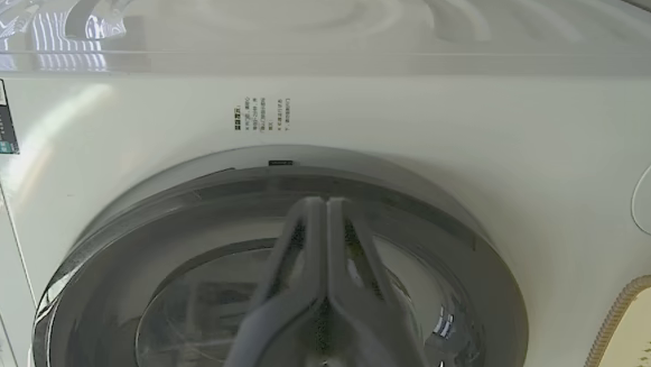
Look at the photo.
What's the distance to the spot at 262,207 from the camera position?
From where the picture was taken, the spot at 262,207 is about 40.0 cm away.
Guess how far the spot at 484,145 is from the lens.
The camera sees the spot at 484,145 at a depth of 43.9 cm.
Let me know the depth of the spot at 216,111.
The spot at 216,111 lies at roughly 41.4 cm from the camera.
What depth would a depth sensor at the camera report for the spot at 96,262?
The distance between the lens and the spot at 96,262 is 42.1 cm.
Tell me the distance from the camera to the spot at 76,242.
From the viewpoint of this photo, the spot at 76,242 is 45.1 cm away.
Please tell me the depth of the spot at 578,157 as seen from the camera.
The spot at 578,157 sits 45.3 cm from the camera.
